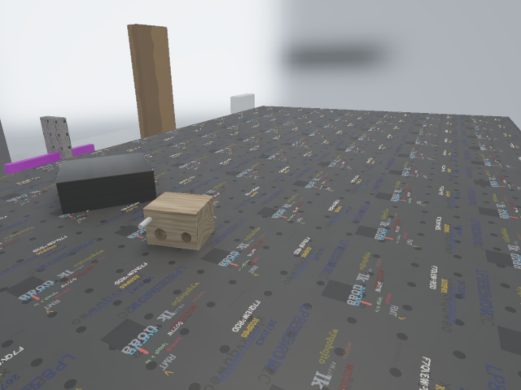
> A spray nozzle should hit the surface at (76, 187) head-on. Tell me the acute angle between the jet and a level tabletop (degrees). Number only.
0
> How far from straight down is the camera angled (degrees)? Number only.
69
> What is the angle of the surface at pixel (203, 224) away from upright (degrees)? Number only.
0
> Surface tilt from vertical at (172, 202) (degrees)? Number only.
90
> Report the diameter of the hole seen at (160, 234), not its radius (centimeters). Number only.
2
